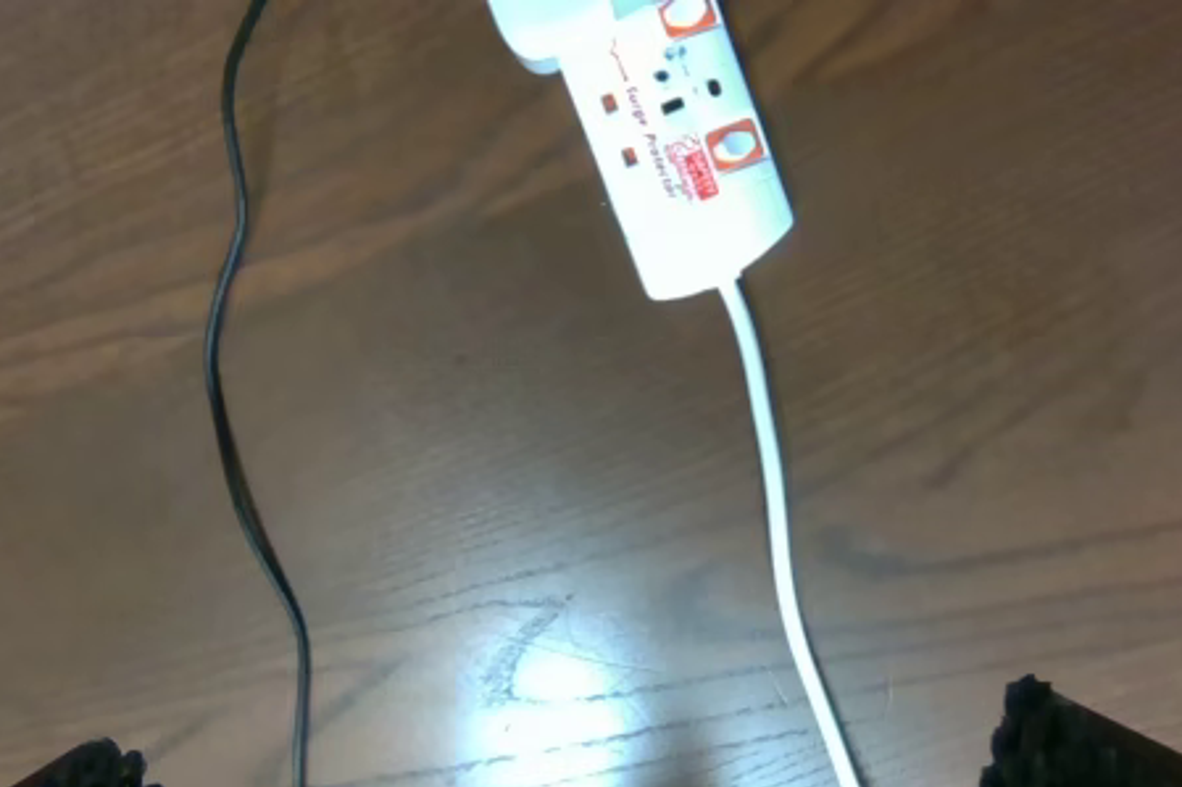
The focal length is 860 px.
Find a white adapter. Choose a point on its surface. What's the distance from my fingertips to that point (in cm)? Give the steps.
Where the fingertips would meet: pixel (529, 783), depth: about 9.5 cm
White adapter: pixel (641, 51), depth: about 32.8 cm
Ahead = object depth - fingertip depth = 32.8 - 9.5 = 23.3 cm
Right of the fingertips: about 4.3 cm
Down from the fingertips: about -19.6 cm
Total distance = sqrt(ahead^2 + right^2 + down^2) = sqrt(23.3^2 + 4.3^2 + (-19.6)^2) = 30.7 cm
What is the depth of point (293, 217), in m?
0.387
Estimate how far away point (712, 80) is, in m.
0.329
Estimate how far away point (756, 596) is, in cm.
39.1
